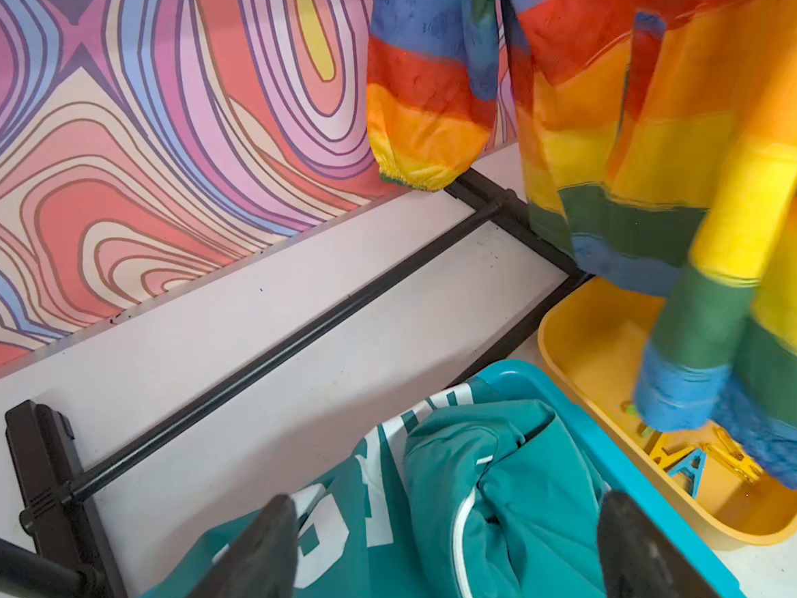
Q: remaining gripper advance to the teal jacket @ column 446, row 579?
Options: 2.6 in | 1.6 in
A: 2.6 in
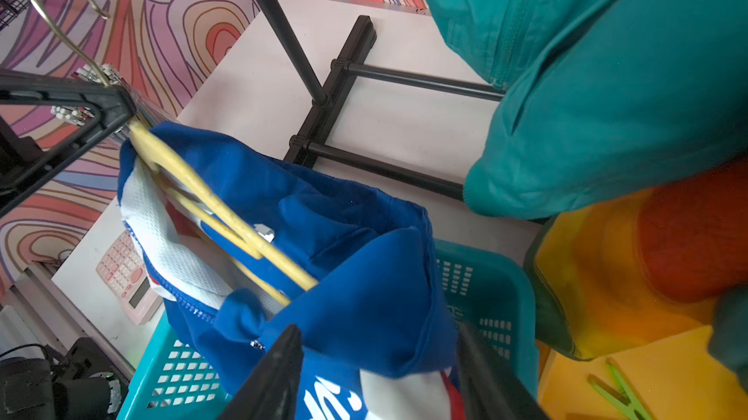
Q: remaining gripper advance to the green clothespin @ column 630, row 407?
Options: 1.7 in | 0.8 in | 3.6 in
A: 3.6 in
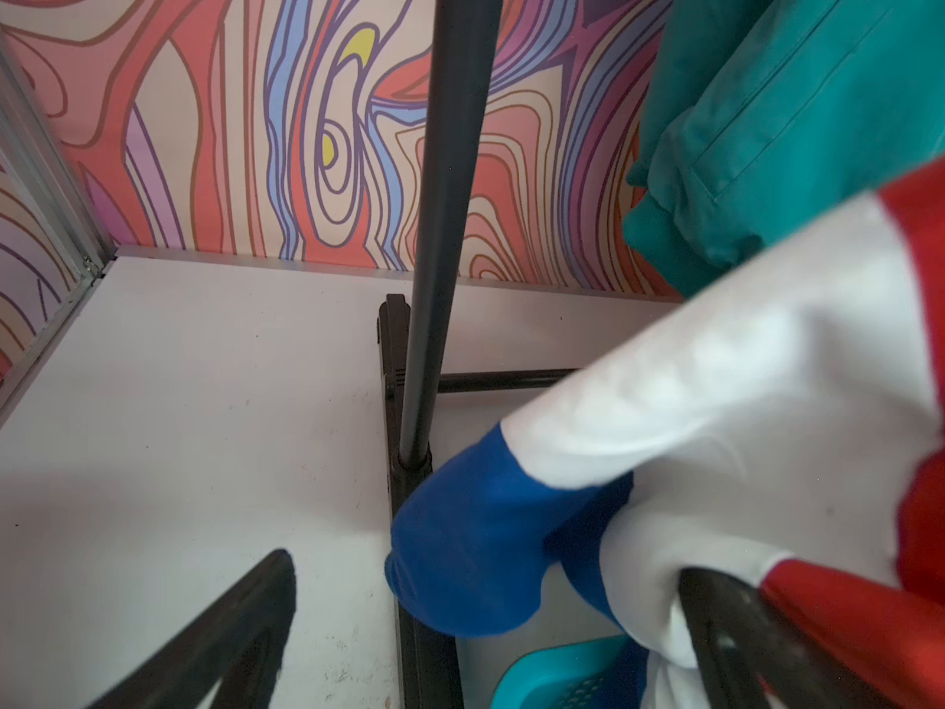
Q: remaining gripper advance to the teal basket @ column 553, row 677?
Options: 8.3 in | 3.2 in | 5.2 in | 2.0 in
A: 2.0 in
